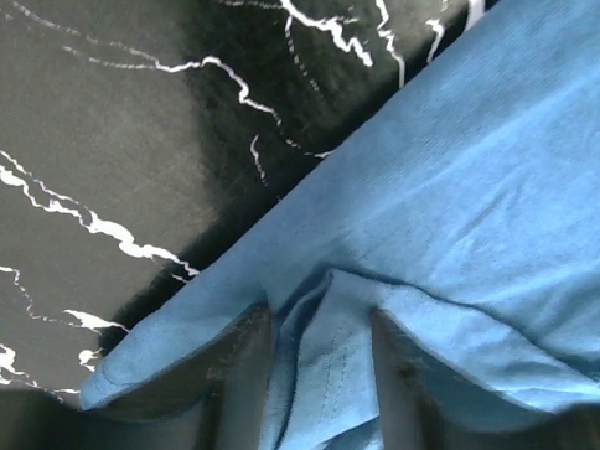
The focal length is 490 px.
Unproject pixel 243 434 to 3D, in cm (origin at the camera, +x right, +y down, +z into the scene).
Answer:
(-1.1, 4.3, 9.6)

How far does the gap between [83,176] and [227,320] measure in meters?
0.057

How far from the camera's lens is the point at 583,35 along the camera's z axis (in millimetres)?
96

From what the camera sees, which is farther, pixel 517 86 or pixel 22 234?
pixel 22 234

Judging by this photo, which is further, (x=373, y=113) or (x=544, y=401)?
(x=544, y=401)

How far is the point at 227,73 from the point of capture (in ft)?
0.358

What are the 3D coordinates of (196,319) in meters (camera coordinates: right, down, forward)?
(-0.031, 0.029, 0.146)

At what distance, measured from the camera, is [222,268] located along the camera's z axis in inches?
5.41

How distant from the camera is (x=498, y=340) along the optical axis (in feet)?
0.511

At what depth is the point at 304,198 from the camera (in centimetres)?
12.4

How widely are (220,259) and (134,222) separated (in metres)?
0.025

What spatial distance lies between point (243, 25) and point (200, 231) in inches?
2.25

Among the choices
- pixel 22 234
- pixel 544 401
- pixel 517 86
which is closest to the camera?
pixel 517 86

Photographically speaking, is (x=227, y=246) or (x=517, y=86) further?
(x=227, y=246)

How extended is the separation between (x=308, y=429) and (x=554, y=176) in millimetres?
109

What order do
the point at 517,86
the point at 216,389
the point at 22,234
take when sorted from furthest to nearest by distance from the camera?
the point at 22,234
the point at 517,86
the point at 216,389

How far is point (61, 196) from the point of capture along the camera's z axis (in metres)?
0.128

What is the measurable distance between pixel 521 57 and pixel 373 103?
0.033 m

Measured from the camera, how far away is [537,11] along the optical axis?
0.095 meters

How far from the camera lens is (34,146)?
0.390ft

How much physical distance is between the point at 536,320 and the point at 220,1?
13.2cm

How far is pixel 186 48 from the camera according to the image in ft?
0.346

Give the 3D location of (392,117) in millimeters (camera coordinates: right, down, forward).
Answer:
(21, -24, 110)
